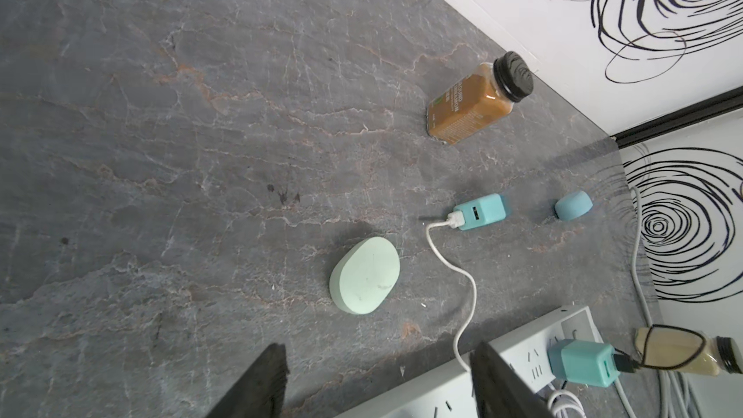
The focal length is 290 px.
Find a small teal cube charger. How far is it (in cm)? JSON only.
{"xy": [478, 211], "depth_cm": 29.5}
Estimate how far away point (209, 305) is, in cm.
18.0
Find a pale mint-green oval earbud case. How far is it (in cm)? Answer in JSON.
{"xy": [363, 276], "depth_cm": 21.3}
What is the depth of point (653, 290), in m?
0.575
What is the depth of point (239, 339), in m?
0.183
